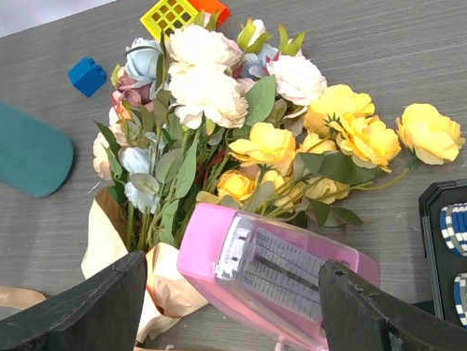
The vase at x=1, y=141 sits 47.2 centimetres from the camera.
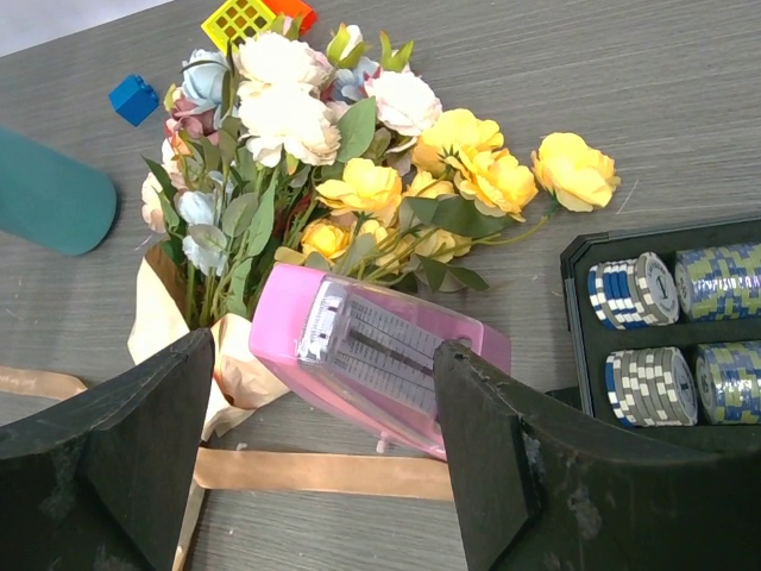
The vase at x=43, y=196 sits 48.5 centimetres from the camera.
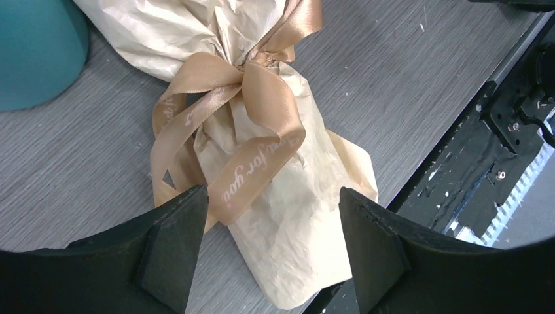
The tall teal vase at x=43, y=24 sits 13.3 centimetres from the camera.
